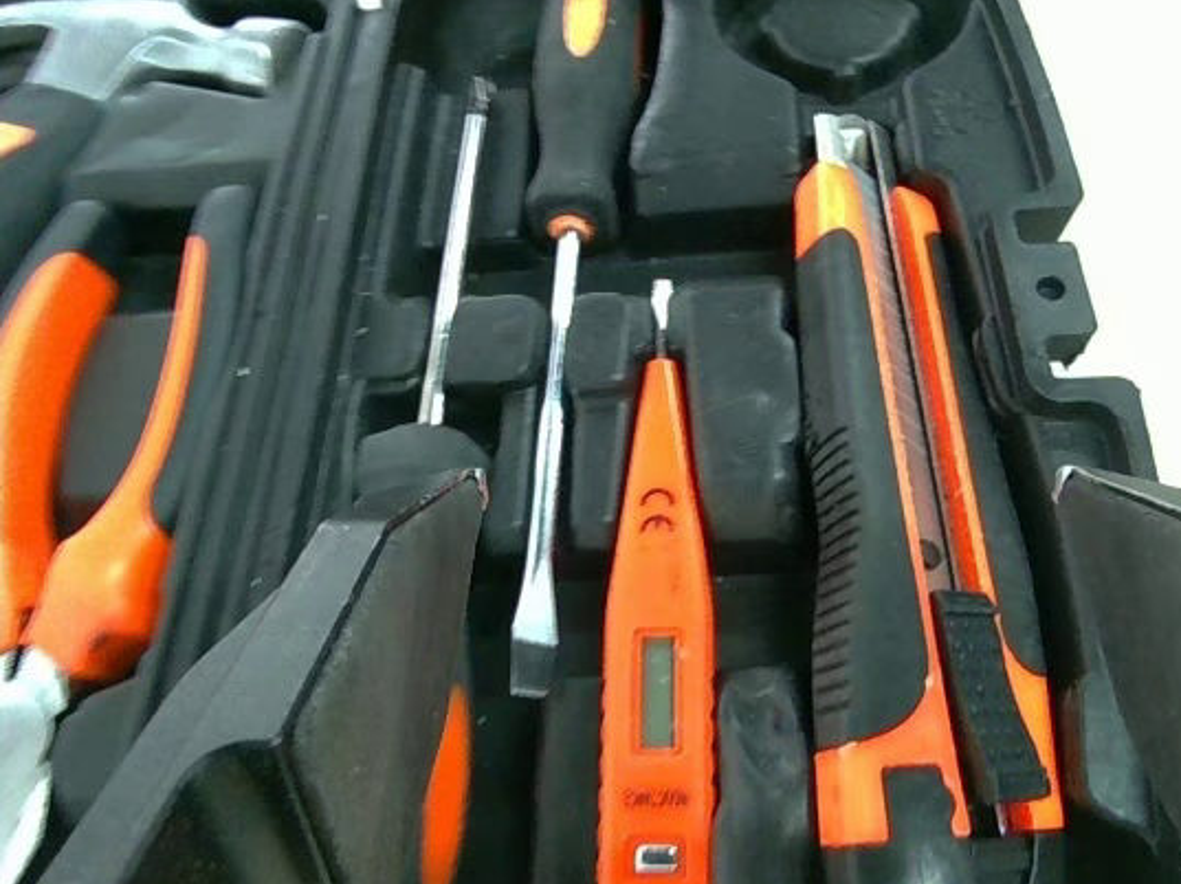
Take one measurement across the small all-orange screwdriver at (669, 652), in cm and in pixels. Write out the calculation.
Physical size ≈ 1.7 cm
Edge pixels: (604, 650), (716, 654)
Size in pixels = √((716 − 604)² + (654 − 650)²) = 112 px
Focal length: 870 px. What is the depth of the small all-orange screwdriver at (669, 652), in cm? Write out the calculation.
Distance from the camera = focal length × physical size ÷ size in pixels = 870 × 1.7 ÷ 112 = 13.2 cm
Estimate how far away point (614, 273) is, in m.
0.17
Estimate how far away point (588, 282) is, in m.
0.17
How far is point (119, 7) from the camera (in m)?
0.21
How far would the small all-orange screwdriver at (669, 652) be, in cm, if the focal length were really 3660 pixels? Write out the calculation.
Distance from the camera = focal length × physical size ÷ size in pixels = 3660 × 1.7 ÷ 112 = 55.6 cm
